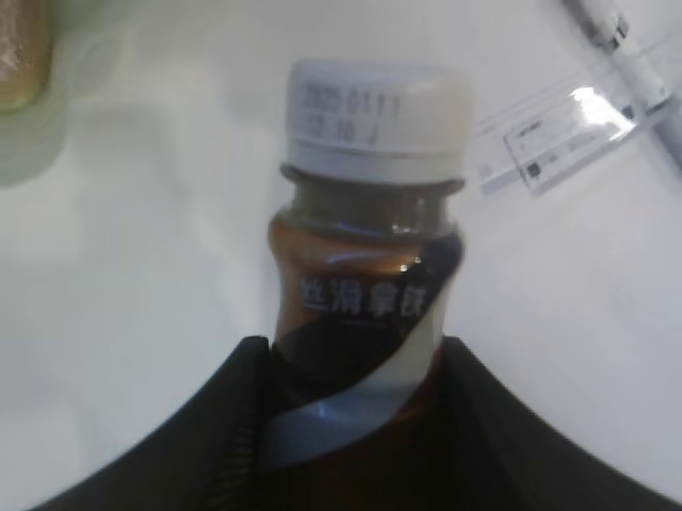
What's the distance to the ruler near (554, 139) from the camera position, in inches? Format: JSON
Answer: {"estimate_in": 9.3}
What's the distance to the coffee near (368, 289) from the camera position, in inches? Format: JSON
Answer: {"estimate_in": 3.3}
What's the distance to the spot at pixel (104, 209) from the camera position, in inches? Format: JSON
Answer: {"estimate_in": 8.8}
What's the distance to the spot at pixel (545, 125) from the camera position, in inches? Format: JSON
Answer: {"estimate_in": 9.3}
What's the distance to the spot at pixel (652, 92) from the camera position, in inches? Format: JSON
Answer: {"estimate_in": 9.1}
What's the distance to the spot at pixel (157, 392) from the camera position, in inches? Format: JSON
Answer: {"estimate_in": 9.1}
